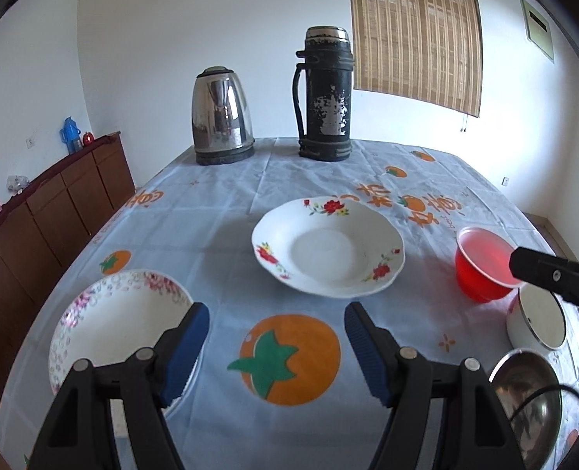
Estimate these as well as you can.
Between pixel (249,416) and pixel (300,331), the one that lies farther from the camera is pixel (300,331).
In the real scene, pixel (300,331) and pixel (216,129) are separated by 49.7 cm, point to point.
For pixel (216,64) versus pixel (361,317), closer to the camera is pixel (361,317).
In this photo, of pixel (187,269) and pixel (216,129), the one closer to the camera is pixel (187,269).
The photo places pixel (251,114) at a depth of 167.2 cm.
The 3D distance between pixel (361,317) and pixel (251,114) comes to 188.3 cm.
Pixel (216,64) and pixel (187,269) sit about 183.0 cm from each other.
